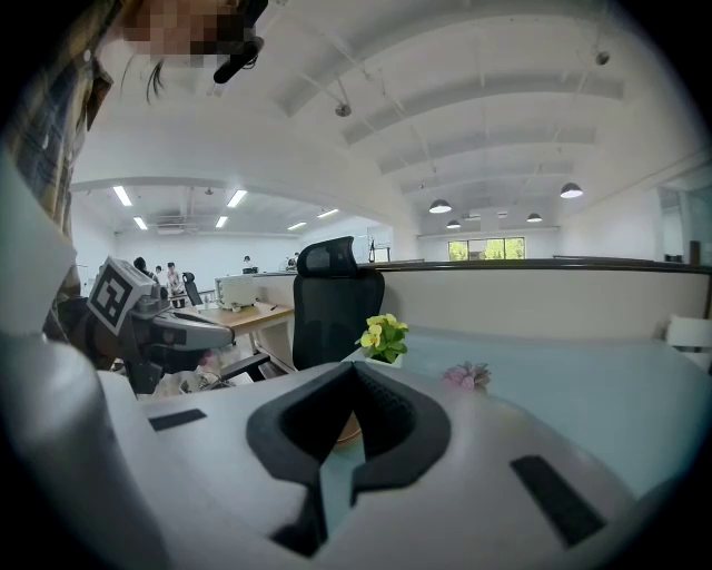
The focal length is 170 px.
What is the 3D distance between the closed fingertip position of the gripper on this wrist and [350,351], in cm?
58.4

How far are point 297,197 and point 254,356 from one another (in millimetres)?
2438

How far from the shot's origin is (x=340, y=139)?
9.217 feet

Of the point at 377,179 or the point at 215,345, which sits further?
the point at 377,179

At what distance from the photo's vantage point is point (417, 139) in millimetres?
2689

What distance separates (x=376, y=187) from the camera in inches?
157.15

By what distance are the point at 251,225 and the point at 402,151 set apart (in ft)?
14.861

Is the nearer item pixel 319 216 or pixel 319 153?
pixel 319 153

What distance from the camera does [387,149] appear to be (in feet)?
10.148

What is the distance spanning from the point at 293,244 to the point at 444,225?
519.2 centimetres

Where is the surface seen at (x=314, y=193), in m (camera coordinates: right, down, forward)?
(-0.759, -1.499, 2.633)

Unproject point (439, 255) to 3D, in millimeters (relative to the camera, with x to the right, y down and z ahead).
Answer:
(2795, -872, 5417)

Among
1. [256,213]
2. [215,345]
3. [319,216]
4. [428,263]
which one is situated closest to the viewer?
[215,345]

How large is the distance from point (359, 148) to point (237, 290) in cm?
370.3

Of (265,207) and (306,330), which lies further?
(265,207)

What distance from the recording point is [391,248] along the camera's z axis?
4971mm

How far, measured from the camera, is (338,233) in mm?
5398

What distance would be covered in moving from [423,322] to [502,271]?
344mm

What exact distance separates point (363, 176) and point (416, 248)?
318.6 cm

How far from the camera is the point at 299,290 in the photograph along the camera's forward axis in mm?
849

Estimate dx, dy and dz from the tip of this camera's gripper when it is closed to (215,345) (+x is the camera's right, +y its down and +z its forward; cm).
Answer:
(-17.1, 2.7, 5.6)

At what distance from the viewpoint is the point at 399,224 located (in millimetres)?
4996

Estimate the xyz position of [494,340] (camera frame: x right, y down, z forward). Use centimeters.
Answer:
(44.9, 19.6, 44.9)

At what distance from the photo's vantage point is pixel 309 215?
5.157 meters

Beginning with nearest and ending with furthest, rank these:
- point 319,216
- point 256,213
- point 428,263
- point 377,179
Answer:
point 428,263 < point 377,179 < point 256,213 < point 319,216

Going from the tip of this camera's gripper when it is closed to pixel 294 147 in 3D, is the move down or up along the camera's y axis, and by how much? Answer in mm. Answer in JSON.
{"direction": "up", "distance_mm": 2173}

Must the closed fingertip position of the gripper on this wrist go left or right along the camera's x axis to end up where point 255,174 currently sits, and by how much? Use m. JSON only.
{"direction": "left", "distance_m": 1.362}
